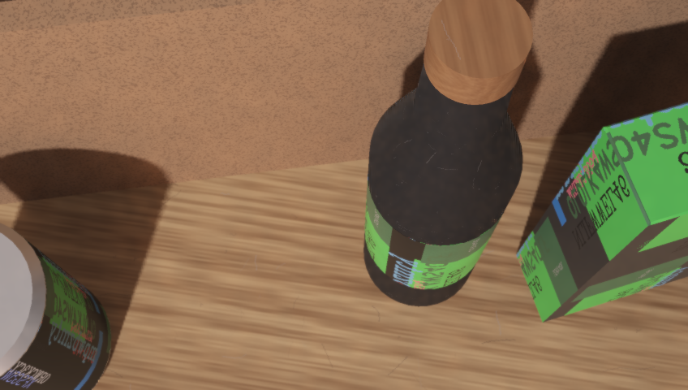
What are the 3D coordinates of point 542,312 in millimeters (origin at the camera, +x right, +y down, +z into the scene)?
(103, 61, 443)

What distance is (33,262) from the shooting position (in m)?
0.35

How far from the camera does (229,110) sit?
1.312 ft

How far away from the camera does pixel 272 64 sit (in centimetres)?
36.5

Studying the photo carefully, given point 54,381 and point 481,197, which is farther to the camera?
point 54,381

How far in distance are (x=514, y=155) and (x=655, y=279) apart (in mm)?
157

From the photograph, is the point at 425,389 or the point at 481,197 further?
the point at 425,389

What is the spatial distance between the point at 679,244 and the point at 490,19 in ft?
0.51

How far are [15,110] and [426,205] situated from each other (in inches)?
7.43

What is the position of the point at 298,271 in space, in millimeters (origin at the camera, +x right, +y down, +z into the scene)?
(-24, 41, 459)

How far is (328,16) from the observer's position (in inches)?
13.17

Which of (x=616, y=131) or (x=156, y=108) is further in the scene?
(x=156, y=108)

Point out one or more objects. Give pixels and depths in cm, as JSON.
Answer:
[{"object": "bottle", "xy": [447, 153], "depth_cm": 29.1}]

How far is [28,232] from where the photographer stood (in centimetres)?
46.7

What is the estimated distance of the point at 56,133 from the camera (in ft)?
1.31

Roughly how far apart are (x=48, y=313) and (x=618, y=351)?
283 mm

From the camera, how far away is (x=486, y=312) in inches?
17.75

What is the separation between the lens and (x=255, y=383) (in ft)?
1.44
